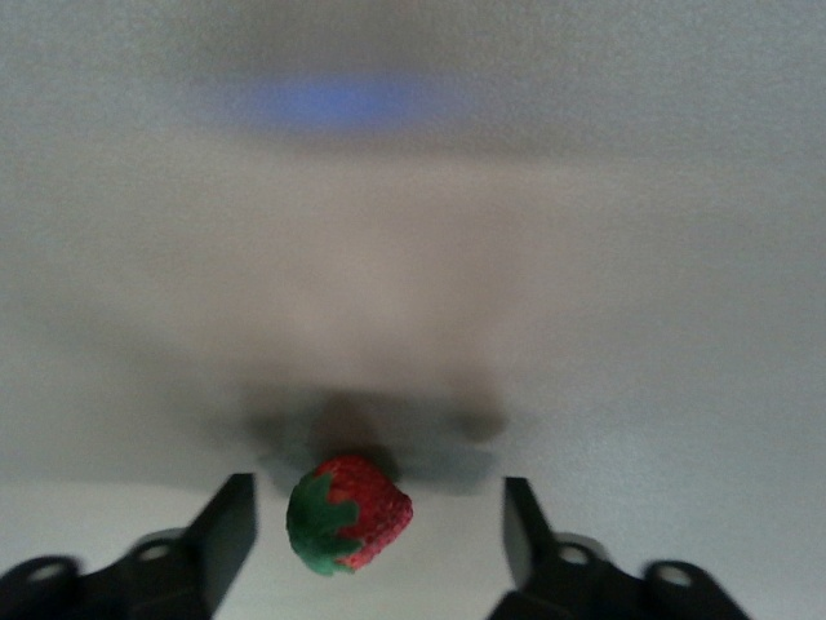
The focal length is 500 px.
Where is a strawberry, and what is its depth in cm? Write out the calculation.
Pixel: (349, 510)
Endpoints: (300, 556), (383, 474)
Size in the image = sqrt((383 - 300)^2 + (556 - 474)^2) = 117 px
Actual size: about 3.1 cm
Distance = focal length * actual size / size in the image = 500 * 3.1 / 117 = 13.2 cm
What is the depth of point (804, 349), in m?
0.136
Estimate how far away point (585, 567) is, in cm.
10.4
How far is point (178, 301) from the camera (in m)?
0.120
